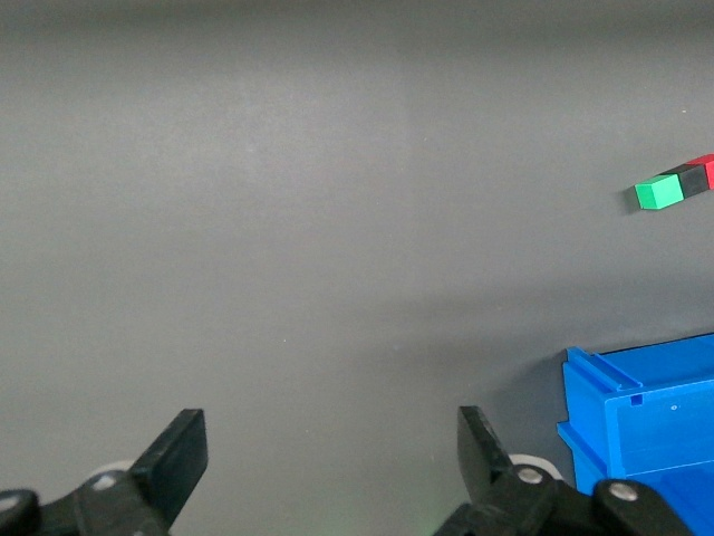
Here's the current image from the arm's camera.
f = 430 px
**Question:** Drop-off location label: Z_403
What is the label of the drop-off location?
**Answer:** Z_403

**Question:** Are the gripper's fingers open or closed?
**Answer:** Open, spread apart

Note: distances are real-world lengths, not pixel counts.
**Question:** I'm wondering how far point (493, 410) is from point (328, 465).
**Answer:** I'd say 258 millimeters.

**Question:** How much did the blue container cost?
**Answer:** I can't tell its price from the photo.

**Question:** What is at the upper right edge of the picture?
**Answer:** It is a short row of coloured blocks.

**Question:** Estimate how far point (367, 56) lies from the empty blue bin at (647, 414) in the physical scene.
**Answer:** About 646 millimeters apart.

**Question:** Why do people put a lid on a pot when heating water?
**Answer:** A lid traps heat, so the water boils sooner.

